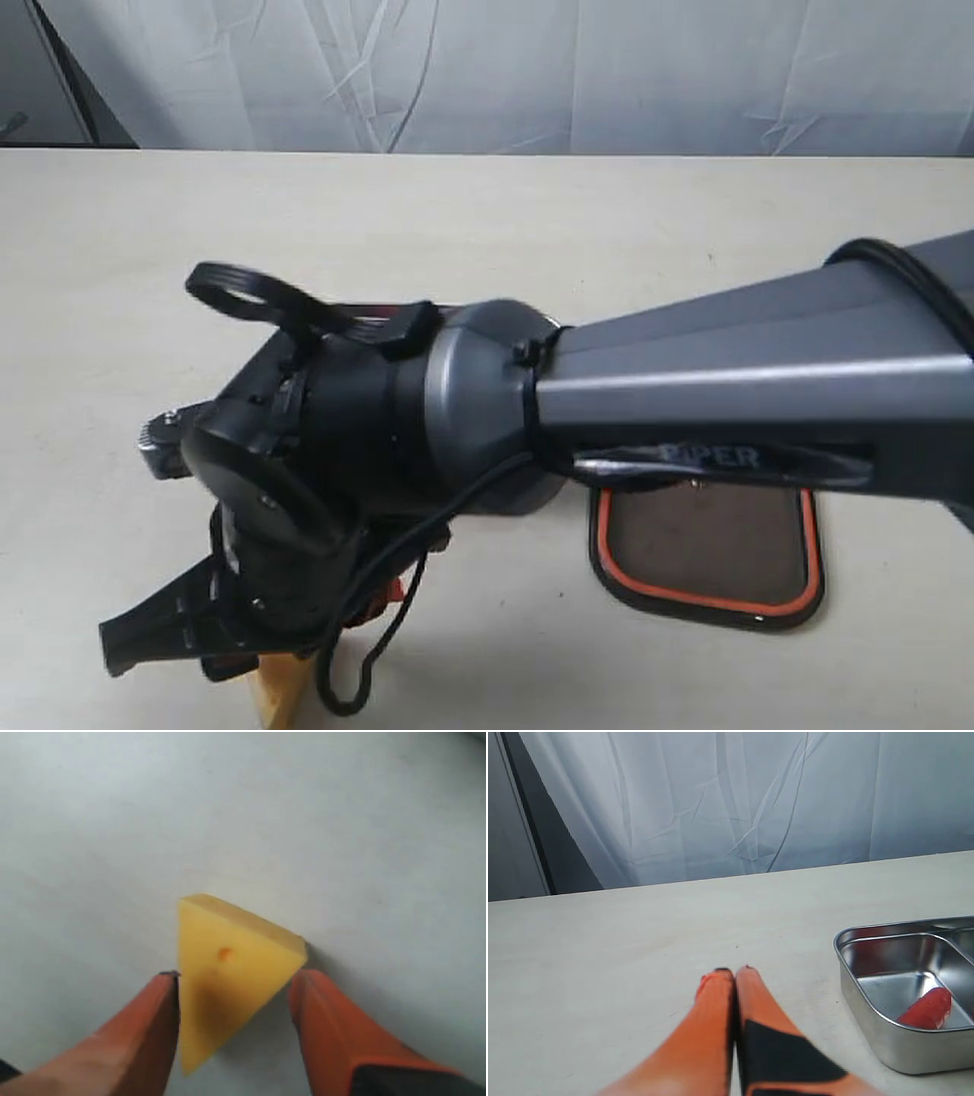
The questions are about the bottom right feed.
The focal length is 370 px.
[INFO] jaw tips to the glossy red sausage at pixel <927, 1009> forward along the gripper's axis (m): 0.19
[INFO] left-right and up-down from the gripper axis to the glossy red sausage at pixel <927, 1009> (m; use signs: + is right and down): +0.18, +0.15
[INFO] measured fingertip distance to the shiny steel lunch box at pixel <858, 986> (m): 0.25
